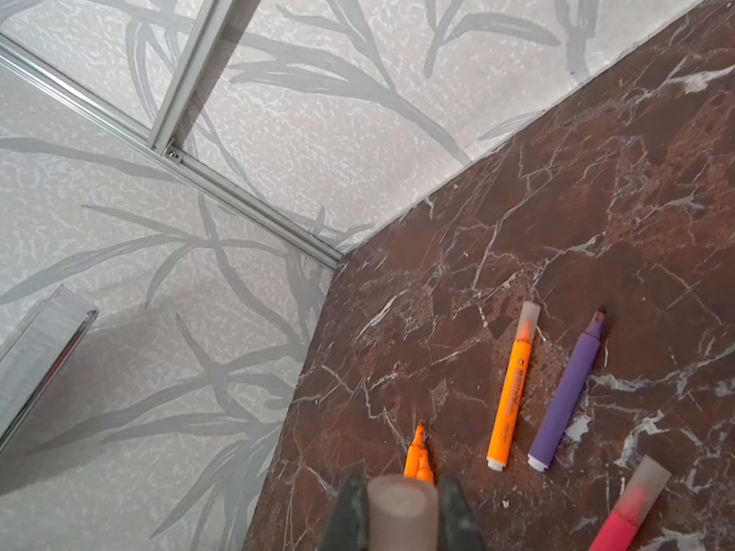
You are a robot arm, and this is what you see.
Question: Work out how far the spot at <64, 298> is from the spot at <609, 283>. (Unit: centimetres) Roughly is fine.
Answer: approx. 63 centimetres

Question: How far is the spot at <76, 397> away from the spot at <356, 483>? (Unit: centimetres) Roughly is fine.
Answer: approx. 74 centimetres

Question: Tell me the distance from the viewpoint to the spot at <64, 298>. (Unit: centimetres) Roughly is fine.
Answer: approx. 61 centimetres

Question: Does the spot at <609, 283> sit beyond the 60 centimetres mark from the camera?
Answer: nope

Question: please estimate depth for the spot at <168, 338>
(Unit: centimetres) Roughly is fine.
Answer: approx. 78 centimetres

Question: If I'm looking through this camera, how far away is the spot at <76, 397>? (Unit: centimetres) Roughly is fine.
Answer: approx. 70 centimetres

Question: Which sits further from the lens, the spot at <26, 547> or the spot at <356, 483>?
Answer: the spot at <26, 547>

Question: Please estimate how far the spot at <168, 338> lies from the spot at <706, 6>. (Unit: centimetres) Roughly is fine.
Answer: approx. 82 centimetres

